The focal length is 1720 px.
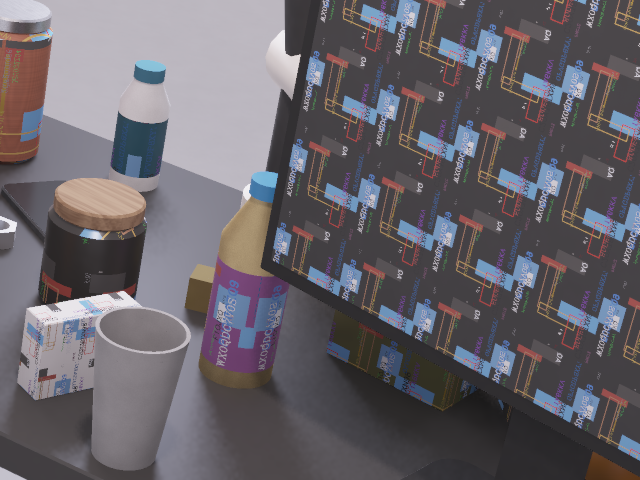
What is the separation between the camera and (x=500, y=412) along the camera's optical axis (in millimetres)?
1430

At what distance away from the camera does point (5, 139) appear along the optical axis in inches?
66.00

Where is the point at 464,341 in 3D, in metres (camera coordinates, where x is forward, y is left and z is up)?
(1.195, -0.101, -0.071)

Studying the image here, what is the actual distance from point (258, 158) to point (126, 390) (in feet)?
8.968

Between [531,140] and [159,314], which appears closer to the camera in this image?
[531,140]

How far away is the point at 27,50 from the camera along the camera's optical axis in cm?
164.3

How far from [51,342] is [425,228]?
306 millimetres

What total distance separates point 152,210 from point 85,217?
0.266 m

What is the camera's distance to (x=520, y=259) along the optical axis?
1150 millimetres

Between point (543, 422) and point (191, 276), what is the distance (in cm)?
42.1

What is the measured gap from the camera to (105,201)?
142.2 cm

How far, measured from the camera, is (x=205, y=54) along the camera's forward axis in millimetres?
4504

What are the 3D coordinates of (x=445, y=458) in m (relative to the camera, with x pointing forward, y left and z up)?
(1.348, -0.098, -0.171)

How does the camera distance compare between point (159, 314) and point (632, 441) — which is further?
point (159, 314)

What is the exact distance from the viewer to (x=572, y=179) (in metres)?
1.110

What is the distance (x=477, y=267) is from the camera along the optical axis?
1.174m

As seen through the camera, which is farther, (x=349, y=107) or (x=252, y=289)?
(x=252, y=289)

